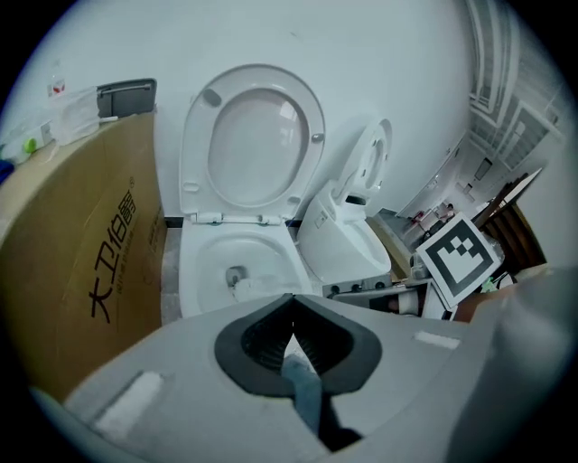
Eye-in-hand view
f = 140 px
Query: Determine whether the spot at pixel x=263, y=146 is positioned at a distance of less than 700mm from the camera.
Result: Yep.
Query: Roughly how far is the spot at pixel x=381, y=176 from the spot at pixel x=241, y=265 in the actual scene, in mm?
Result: 989
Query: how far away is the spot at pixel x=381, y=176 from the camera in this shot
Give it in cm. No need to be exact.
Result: 79
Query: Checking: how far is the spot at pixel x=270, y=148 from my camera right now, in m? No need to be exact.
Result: 0.31
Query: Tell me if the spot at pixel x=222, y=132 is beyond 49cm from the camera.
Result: Nope.
